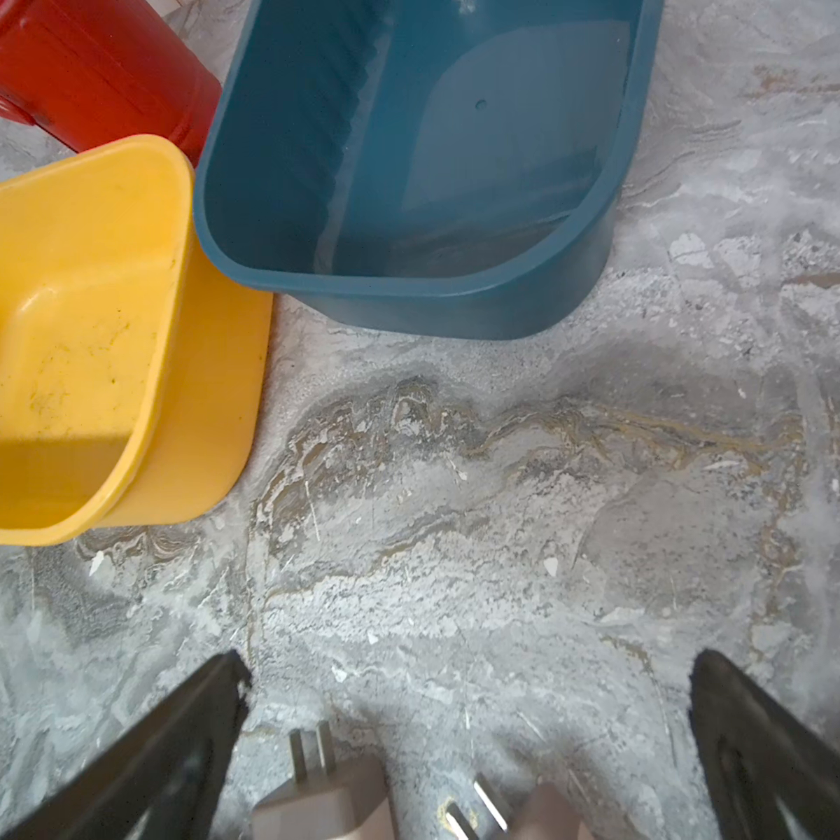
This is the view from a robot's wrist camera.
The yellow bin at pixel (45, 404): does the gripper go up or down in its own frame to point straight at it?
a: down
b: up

a

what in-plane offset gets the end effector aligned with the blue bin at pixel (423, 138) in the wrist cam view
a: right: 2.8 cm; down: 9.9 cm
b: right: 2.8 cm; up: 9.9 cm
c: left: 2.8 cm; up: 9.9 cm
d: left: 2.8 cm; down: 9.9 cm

c

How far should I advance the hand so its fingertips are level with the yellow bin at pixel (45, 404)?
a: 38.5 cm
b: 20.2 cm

b

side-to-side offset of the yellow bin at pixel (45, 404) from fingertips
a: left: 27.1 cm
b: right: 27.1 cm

a

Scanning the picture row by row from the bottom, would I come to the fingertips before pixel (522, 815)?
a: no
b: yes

a

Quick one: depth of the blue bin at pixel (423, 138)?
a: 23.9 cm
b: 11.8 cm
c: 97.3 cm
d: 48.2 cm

a

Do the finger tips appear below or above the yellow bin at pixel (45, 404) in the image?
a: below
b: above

a

